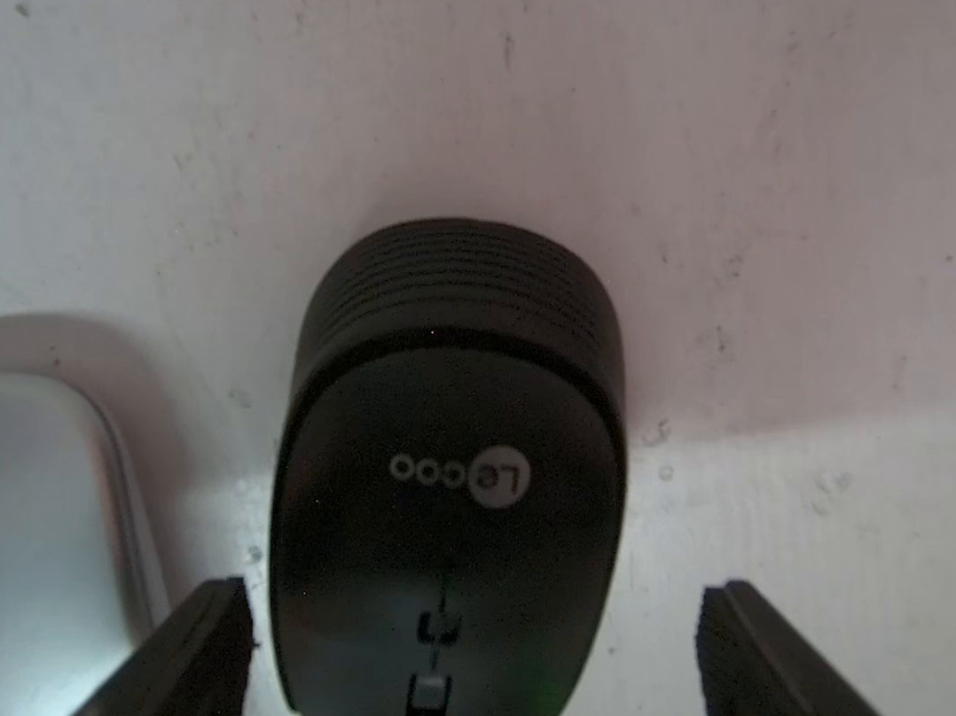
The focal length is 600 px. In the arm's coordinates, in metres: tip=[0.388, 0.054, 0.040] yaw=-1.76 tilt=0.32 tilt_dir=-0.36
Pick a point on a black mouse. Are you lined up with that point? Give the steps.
Black mouse: at (446, 529)
Going straight down, the gripper lands at: (492, 618)
Error right in the picture ≈ -0.007 m
Error up in the picture ≈ 0.016 m
Picture right, in the arm's axes = (cos(yaw), sin(yaw)) = (cos(-1.76), sin(-1.76)) = (-0.188, -0.982)
Picture up, in the arm's axes = (-sin(yaw), cos(yaw)) = (0.982, -0.188)
Move = error right * picture right + error up * picture up = -0.007 * (-0.188, -0.982) + 0.016 * (0.982, -0.188) = (0.017, 0.004) m
New position = tip + move = (0.388, 0.054) + (0.017, 0.004) = (0.405, 0.058) m
Distance to move = sqrt(0.017^2 + 0.004^2) = 0.017 m
Lined up (within 0.02 m)? 0.017 < 0.02, so yes
